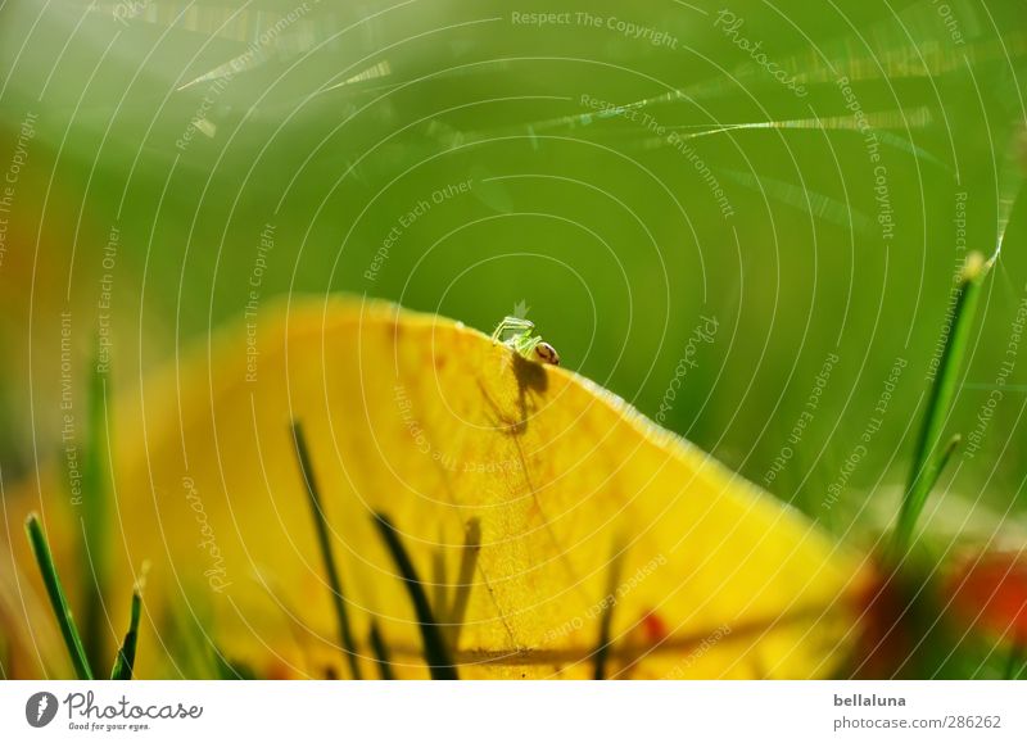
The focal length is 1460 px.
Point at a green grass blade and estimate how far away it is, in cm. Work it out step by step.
Location: (939, 403)
Endpoints: (900, 557), (980, 254)
Size in the image = √((980 - 900)² + (557 - 254)²) = 313 px
Actual size ≈ 2.2 cm
Distance from the camera = focal length · actual size / size in the image = 1460 · 2.2 / 313 = 10.3 cm
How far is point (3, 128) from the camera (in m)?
0.103
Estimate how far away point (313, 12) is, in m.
0.104
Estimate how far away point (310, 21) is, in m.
0.104
